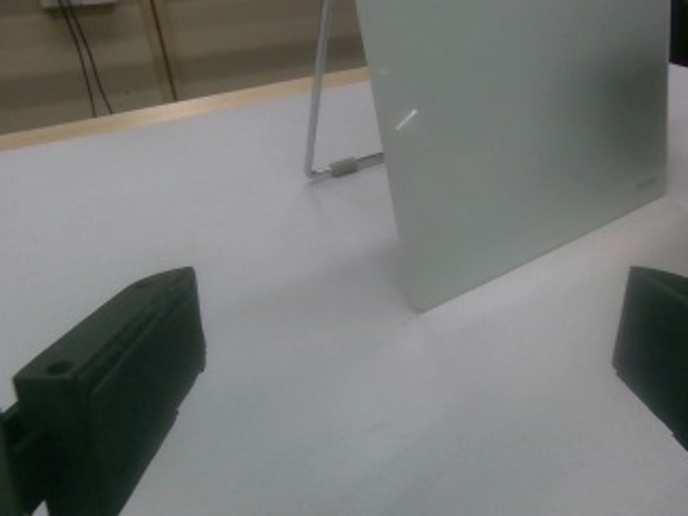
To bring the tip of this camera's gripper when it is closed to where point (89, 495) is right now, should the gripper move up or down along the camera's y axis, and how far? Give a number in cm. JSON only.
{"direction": "down", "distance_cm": 2.4}

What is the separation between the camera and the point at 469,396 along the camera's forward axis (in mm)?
191

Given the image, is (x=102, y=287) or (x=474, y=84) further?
(x=102, y=287)

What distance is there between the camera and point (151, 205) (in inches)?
12.59

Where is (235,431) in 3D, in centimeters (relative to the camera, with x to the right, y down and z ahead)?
(-4.2, 6.7, 18.3)

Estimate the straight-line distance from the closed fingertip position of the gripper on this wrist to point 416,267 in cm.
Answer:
11.1

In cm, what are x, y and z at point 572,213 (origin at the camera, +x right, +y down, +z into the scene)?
(13.4, -2.6, 26.7)

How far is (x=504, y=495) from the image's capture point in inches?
6.25

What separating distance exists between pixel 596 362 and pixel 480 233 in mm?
80

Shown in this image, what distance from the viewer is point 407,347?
213 millimetres

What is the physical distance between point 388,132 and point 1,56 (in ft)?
4.568

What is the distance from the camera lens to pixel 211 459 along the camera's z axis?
0.174 metres

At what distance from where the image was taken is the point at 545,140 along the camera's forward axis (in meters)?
0.244

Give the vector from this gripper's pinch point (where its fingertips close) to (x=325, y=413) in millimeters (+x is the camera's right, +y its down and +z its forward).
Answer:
(-21, 55, 74)

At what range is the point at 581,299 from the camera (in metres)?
0.233

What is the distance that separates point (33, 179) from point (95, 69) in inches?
45.21

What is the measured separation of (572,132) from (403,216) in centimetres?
11.9

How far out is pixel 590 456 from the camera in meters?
0.168

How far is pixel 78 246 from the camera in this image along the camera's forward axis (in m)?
0.283

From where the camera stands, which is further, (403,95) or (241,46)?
(241,46)

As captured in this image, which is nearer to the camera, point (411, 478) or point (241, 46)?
point (411, 478)

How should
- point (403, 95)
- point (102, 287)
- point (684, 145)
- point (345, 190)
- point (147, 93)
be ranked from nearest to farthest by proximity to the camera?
point (403, 95), point (102, 287), point (345, 190), point (684, 145), point (147, 93)

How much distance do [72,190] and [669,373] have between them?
1.194ft

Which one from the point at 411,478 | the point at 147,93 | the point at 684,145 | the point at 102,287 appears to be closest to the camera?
the point at 411,478

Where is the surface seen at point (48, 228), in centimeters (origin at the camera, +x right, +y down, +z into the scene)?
(-18.5, -1.8, 29.7)

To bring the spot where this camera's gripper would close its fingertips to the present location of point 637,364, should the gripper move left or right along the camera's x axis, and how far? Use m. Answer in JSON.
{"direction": "right", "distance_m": 0.040}

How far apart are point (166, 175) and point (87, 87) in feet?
3.901
